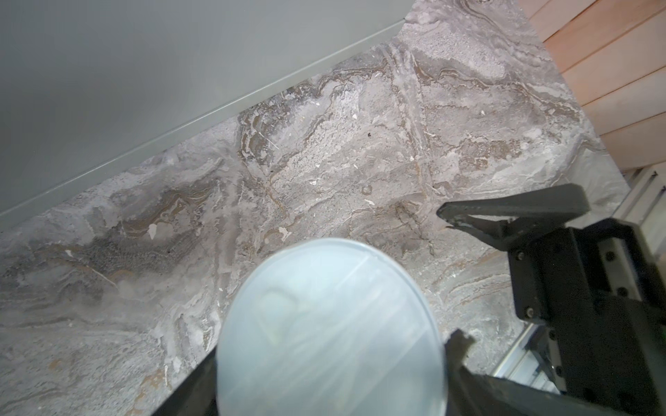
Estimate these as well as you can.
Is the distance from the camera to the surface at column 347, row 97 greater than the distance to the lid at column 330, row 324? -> Yes
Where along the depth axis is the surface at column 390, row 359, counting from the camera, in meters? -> The depth is 0.074 m.
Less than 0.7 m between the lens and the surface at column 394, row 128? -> Yes
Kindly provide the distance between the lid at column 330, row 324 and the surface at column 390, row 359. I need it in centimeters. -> Just about 2.1 cm.
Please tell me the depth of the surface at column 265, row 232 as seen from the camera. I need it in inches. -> Approximately 9.3 in.
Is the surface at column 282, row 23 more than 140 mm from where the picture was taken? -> Yes
